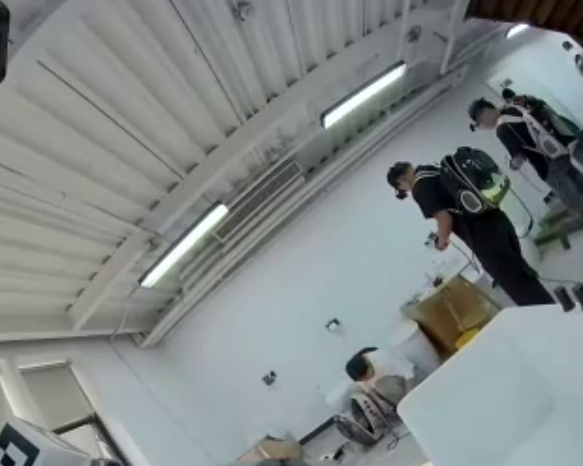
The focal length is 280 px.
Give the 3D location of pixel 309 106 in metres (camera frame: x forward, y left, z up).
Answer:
(2.582, -0.158, 1.119)

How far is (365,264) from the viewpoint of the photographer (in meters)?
3.14

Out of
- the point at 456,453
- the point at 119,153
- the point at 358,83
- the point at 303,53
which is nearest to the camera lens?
the point at 456,453

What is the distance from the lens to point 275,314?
3147 mm

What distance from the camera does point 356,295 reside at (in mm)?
3063

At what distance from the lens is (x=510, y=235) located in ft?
4.88

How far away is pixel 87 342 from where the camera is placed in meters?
2.37

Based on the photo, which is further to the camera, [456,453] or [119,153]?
[119,153]

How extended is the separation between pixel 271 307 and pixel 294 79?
88.05 inches

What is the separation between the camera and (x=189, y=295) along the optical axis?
115.15 inches

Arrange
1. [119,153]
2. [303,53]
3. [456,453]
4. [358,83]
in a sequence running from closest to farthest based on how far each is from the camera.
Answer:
[456,453]
[119,153]
[303,53]
[358,83]

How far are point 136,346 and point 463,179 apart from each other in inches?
134.22

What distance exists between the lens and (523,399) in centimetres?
80.2

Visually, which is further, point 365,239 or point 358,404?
point 365,239

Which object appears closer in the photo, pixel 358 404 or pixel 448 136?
pixel 358 404

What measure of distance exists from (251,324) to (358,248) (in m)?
1.48

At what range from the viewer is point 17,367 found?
1562 millimetres

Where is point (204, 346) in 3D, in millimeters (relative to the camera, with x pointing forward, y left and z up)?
(3154, 1054, -1319)

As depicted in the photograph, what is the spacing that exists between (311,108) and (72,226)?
6.935 ft

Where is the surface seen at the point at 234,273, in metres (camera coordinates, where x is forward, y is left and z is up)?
(3.321, 0.669, -0.454)

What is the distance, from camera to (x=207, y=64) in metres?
1.64

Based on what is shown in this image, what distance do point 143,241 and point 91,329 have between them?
3.704ft

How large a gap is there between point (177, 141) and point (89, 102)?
665mm
